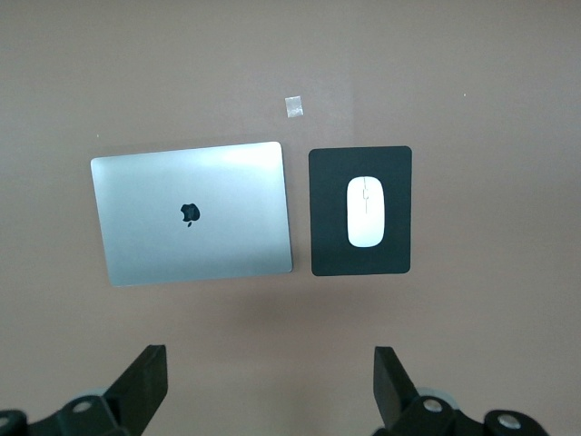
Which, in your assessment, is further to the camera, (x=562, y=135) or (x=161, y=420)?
(x=161, y=420)

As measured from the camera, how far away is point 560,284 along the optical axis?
583 millimetres

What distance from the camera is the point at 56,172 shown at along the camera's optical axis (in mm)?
563

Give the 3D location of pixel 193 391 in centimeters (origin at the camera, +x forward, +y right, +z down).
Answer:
(61.7, -17.6, 29.8)

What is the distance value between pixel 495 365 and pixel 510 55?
1.667 ft

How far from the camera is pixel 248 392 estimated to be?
61.6 cm

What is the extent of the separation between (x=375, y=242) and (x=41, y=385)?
63.6 centimetres

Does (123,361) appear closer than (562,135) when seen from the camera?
No

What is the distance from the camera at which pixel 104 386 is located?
617 mm

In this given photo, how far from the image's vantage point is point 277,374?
0.611 m

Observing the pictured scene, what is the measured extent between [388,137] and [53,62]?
0.533 meters

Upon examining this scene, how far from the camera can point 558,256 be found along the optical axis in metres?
0.577

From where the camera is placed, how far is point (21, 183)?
56.6 centimetres

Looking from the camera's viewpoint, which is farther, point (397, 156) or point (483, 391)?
point (483, 391)

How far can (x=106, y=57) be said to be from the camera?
0.537m

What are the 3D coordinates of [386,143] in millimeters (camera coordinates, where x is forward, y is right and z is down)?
(552, 146, -123)

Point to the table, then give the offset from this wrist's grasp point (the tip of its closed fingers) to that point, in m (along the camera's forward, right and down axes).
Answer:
(270, 382), offset (0.449, -0.030, 0.219)

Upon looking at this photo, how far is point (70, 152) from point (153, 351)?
53.9cm
